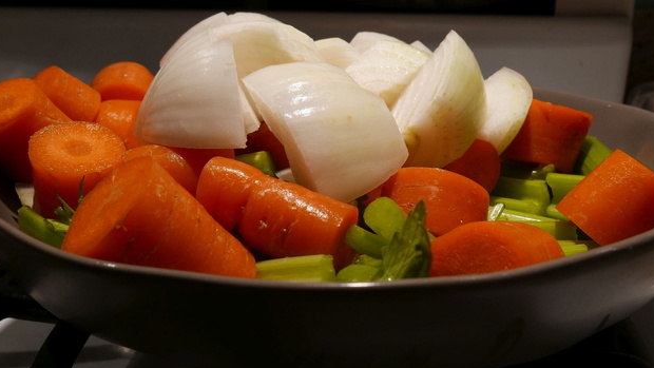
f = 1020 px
the chopped celery piece @ [297, 268] z-depth ... 35.4 centimeters
the white onion wedge @ [329, 128] measured width ... 4.1 centimeters
larger camera distance the white onion wedge @ [329, 128] or the orange carrot piece @ [154, 226] ... the white onion wedge
Euclidean distance the white onion wedge @ [329, 128] to the orange carrot piece @ [154, 226] ... 8.4 centimeters
